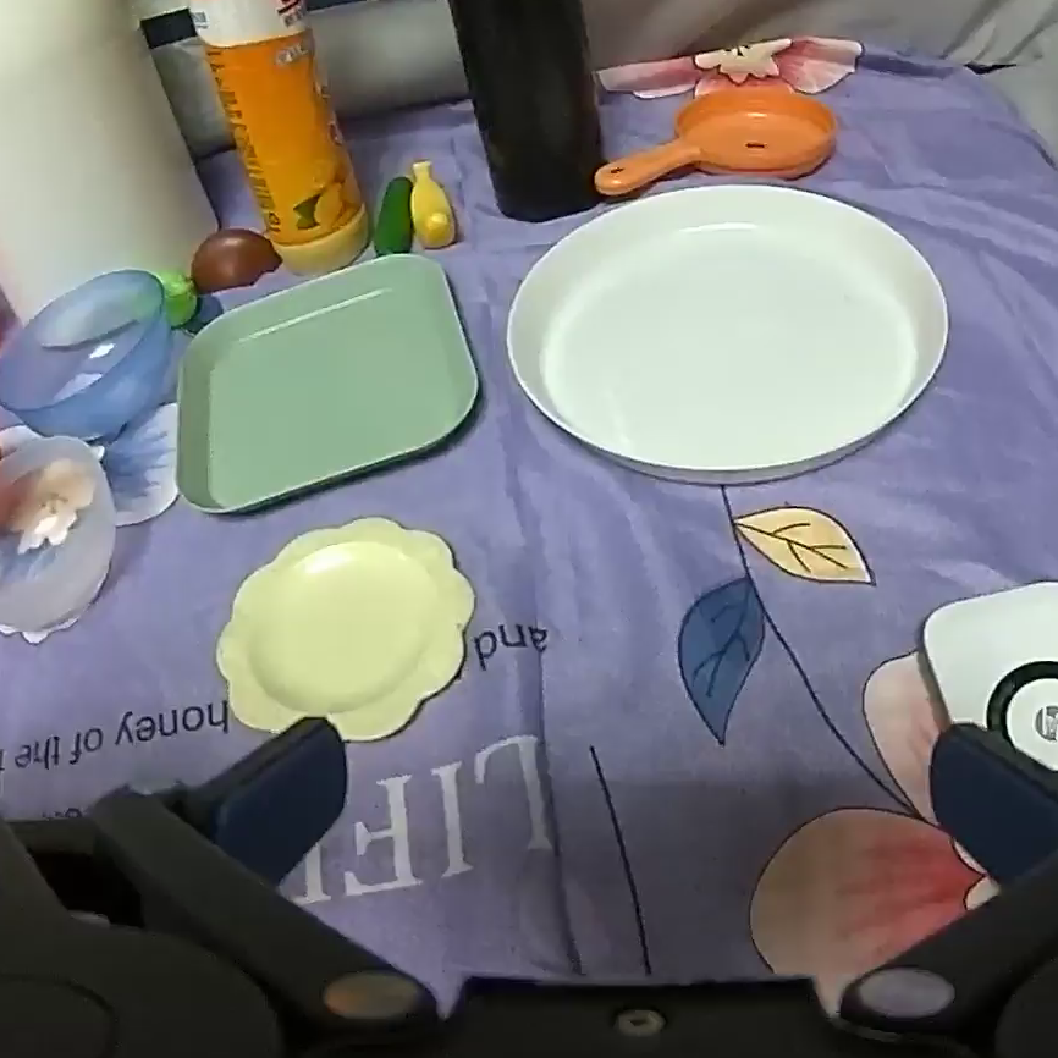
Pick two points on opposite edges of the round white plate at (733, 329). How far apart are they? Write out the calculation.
True span ≈ 18.7 cm
Opposite edges: (507, 333), (946, 333)
Span in pixels = 946 - 507 = 439 px
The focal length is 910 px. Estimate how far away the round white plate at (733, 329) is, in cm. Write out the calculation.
Depth = focal length · true span / span in pixels = 910 · 18.7 / 439 = 38.8 cm
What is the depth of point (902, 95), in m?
0.517
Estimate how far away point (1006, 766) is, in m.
0.104
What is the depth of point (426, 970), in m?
0.236
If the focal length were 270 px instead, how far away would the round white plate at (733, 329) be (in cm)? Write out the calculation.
Depth = focal length · true span / span in pixels = 270 · 18.7 / 439 = 11.5 cm
